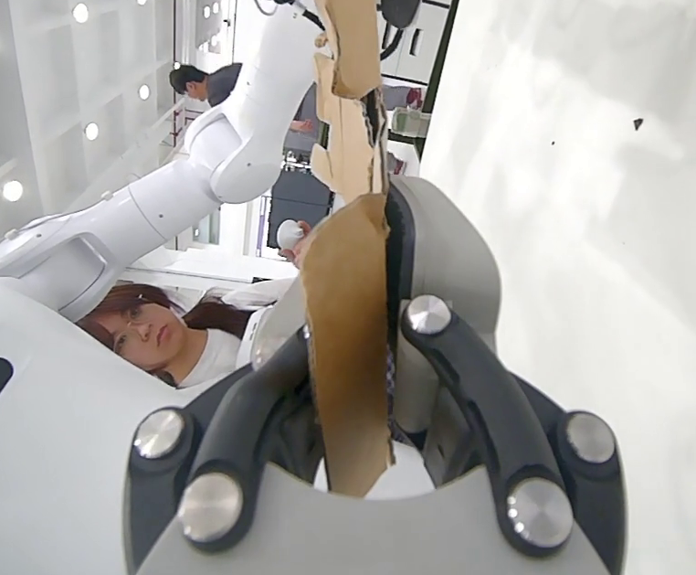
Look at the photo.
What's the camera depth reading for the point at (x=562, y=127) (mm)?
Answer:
about 326 mm
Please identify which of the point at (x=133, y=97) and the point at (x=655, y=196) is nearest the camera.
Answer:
the point at (x=655, y=196)
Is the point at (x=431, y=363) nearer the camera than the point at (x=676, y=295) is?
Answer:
yes
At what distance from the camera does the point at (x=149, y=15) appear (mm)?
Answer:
about 5580 mm
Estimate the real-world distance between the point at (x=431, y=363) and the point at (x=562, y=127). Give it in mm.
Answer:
about 325 mm
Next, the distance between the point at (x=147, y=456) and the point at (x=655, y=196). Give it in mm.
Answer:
about 274 mm
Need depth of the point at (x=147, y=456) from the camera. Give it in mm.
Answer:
about 76 mm
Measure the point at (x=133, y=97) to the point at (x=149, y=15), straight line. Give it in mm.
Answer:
about 1148 mm
